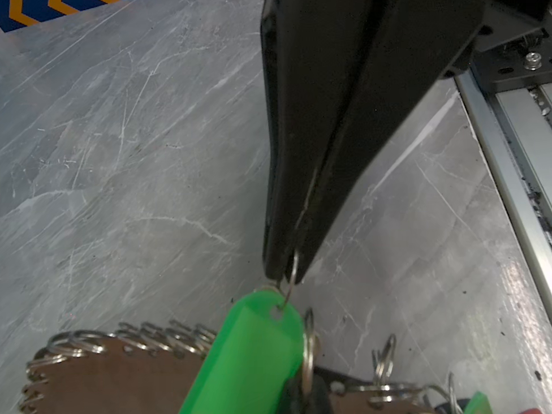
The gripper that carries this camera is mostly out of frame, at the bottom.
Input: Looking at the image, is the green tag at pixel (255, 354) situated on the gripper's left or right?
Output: left
